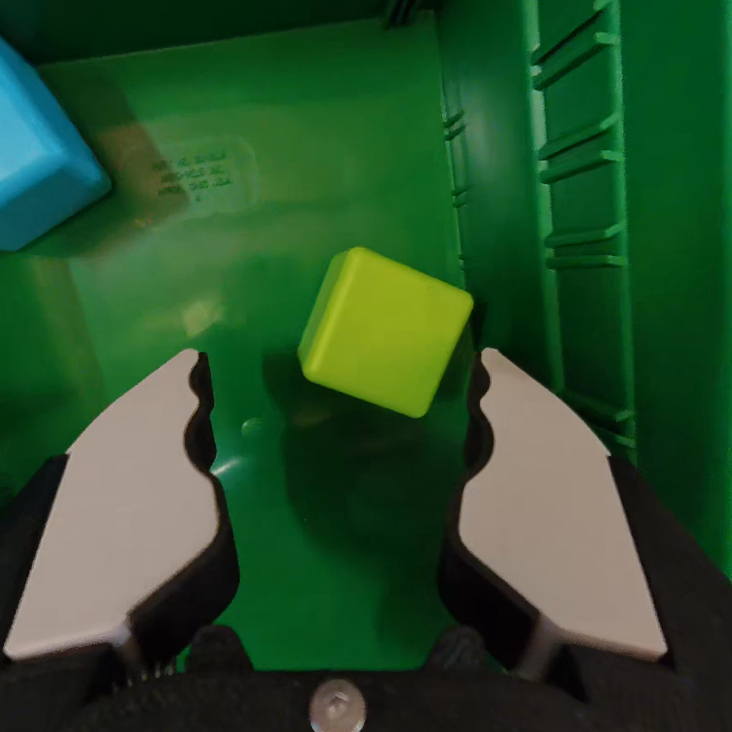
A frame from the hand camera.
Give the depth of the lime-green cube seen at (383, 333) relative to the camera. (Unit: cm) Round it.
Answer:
About 14 centimetres.
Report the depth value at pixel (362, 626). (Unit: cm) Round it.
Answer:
About 21 centimetres.
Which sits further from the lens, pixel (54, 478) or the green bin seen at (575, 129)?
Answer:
The green bin seen at (575, 129), I'd say.
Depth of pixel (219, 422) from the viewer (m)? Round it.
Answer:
Depth: 0.18 metres.
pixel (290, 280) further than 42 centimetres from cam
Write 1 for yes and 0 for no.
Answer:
0
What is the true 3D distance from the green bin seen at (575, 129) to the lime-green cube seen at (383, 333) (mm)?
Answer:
I'd say 69 millimetres.
